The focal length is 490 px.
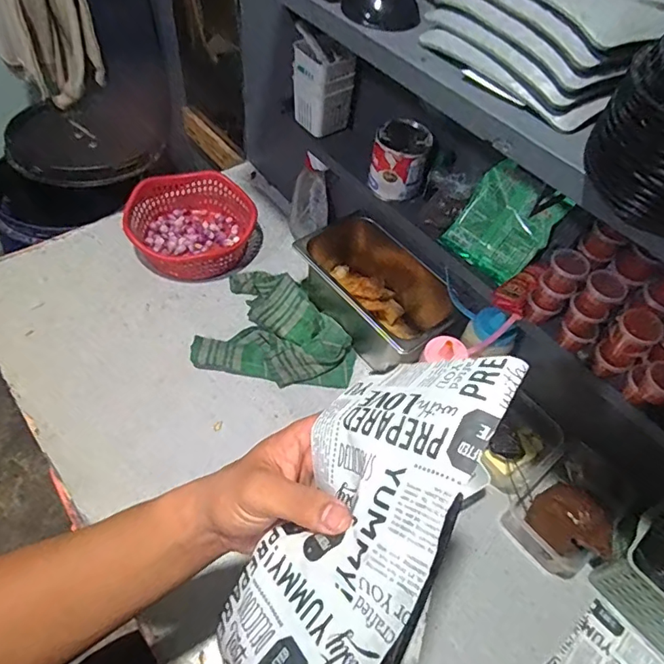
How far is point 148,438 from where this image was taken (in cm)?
72.1

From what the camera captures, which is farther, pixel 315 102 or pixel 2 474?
pixel 2 474

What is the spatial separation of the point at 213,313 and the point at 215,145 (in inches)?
21.78

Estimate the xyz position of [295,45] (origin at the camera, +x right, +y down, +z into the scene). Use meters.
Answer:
(-0.052, -0.402, 0.688)

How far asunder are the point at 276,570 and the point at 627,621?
57.9 cm

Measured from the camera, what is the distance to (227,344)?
805 millimetres

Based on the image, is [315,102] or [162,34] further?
[162,34]

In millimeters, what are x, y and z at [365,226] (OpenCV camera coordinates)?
(59, -183, 851)

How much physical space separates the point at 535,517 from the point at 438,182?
1.536 feet

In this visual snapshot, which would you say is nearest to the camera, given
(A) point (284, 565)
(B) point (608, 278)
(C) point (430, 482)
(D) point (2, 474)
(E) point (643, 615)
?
(C) point (430, 482)

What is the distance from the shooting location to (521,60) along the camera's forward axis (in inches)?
13.43

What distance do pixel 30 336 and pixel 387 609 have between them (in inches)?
30.66

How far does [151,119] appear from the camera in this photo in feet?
4.33

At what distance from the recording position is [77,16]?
1158mm

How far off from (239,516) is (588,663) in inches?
21.74

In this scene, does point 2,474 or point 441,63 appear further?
point 2,474

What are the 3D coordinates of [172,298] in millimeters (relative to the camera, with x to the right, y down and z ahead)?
(-282, -58, 866)

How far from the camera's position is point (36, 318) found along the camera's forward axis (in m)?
0.82

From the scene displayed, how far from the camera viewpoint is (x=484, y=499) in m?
0.71

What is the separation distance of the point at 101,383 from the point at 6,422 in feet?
3.82

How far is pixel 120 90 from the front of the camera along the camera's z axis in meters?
1.29

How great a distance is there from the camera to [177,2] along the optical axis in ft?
4.00

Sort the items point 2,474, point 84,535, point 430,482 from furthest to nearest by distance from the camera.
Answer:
point 2,474
point 84,535
point 430,482
